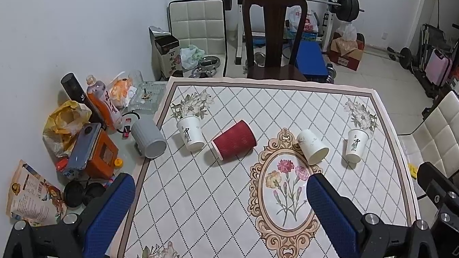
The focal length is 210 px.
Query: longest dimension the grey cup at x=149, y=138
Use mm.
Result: 124 mm
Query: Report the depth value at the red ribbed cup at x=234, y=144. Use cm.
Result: 54.0 cm
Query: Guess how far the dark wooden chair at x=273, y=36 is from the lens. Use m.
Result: 1.227 m
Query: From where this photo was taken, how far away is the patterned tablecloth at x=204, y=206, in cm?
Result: 49.0 cm
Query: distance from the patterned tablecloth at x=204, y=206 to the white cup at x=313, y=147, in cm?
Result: 32.1 cm
